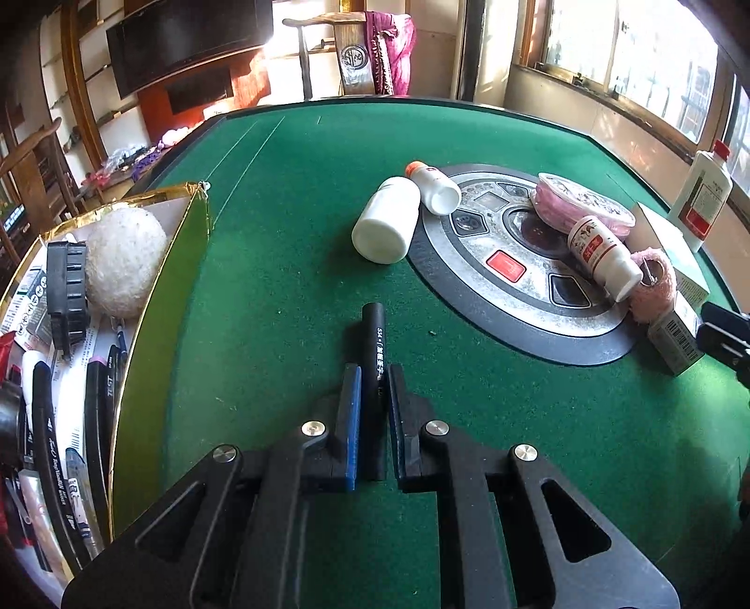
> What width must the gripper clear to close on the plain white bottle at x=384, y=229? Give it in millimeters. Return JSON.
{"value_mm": 31}
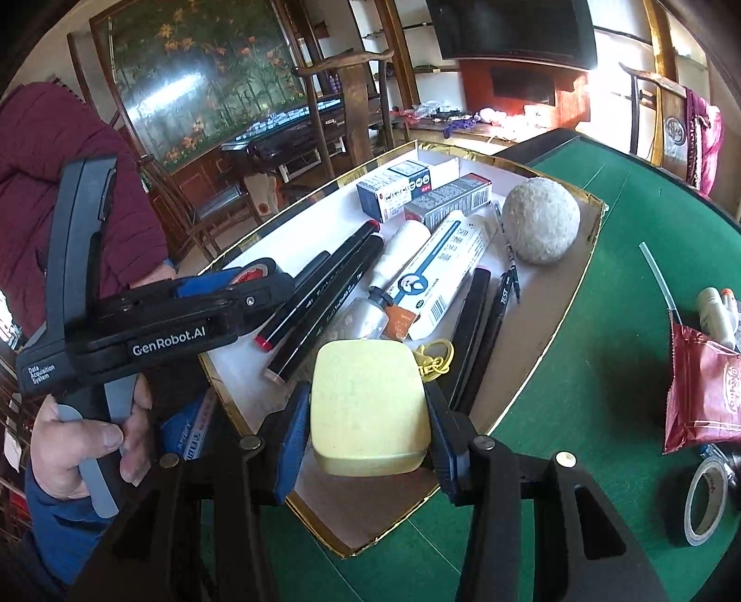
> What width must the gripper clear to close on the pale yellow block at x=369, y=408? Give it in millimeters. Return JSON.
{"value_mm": 42}
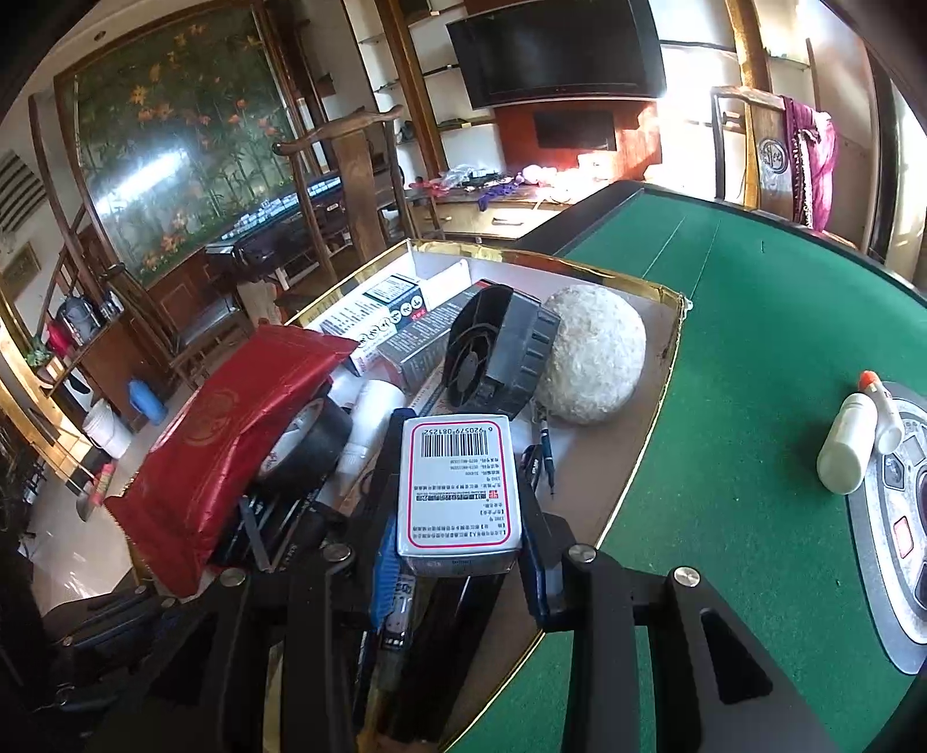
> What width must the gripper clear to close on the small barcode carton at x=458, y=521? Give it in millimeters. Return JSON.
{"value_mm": 34}
